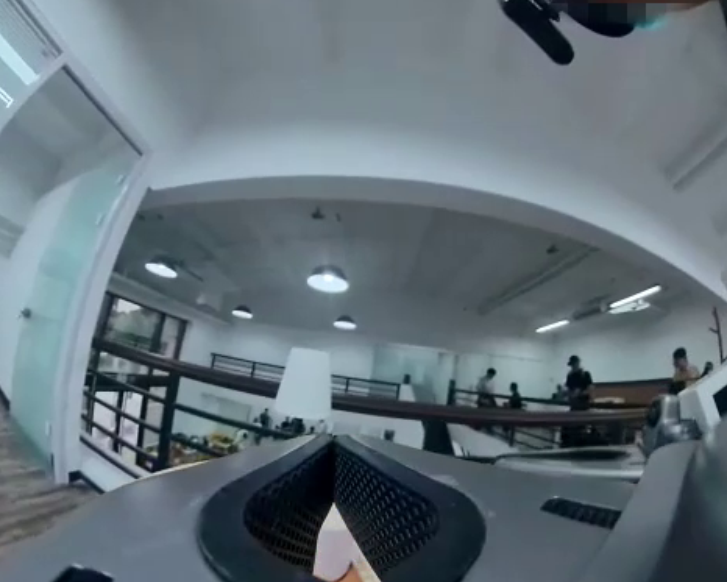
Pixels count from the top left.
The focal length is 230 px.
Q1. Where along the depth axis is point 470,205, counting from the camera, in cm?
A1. 138.7 centimeters.

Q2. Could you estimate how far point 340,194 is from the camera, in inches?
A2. 56.1 inches.

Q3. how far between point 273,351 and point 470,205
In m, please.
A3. 5.684 meters.

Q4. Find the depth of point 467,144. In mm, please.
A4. 1400 millimeters.

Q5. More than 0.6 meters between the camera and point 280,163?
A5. Yep.

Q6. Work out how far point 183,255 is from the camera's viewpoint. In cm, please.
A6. 406.1 centimeters.

